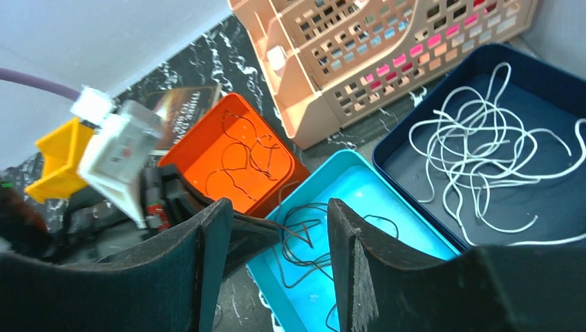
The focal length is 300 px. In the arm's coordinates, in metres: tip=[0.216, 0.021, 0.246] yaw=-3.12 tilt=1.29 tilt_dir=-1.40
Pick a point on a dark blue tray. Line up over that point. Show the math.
Dark blue tray: at (544, 95)
Where the gripper would land: (374, 252)
Offset right in the picture ≈ 0.197 m
Offset up in the picture ≈ 0.149 m
Picture right, in the arm's axes = (cos(yaw), sin(yaw)) = (cos(-3.12), sin(-3.12)) = (-1.000, -0.022)
Picture up, in the arm's axes = (-sin(yaw), cos(yaw)) = (0.022, -1.000)
Move = offset right × picture right + offset up × picture up = 0.197 × (-1.000, -0.022) + 0.149 × (0.022, -1.000) = (-0.194, -0.153) m
Target = tip + move = (0.216, 0.021) + (-0.194, -0.153) = (0.022, -0.132) m
Distance to move = √((-0.194)² + (-0.153)²) = 0.247 m
Lined up already (within 0.02 m)? 0.247 ≥ 0.02, so no
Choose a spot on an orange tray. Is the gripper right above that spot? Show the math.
Orange tray: at (231, 155)
Where the gripper would land: (374, 252)
Offset right in the picture ≈ -0.214 m
Offset up in the picture ≈ 0.164 m
Picture right, in the arm's axes = (cos(yaw), sin(yaw)) = (cos(-3.12), sin(-3.12)) = (-1.000, -0.022)
Picture up, in the arm's axes = (-sin(yaw), cos(yaw)) = (0.022, -1.000)
Move = offset right × picture right + offset up × picture up = -0.214 × (-1.000, -0.022) + 0.164 × (0.022, -1.000) = (0.218, -0.159) m
Target = tip + move = (0.216, 0.021) + (0.218, -0.159) = (0.434, -0.138) m
Distance to move = √(0.218² + (-0.159)²) = 0.270 m
Lined up (within 0.02 m)? 0.270 ≥ 0.02, so no
